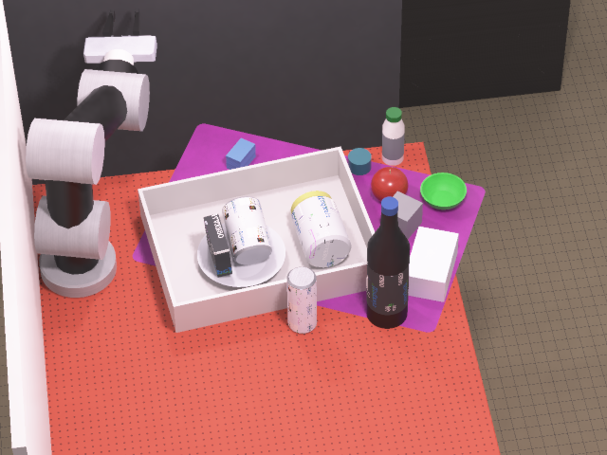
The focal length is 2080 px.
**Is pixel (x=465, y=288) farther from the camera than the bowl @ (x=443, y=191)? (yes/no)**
Yes.

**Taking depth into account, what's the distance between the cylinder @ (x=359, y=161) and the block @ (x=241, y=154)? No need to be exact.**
0.2 meters.

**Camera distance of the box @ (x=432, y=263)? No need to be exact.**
3.8 meters.

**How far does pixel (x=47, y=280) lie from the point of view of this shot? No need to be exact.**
3.9 meters.

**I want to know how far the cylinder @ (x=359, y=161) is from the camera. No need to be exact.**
4.0 meters.

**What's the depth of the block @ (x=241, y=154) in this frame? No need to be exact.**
4.0 meters.

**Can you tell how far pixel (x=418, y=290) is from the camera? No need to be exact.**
3.8 meters.

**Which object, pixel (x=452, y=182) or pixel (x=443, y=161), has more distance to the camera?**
Pixel (x=443, y=161).

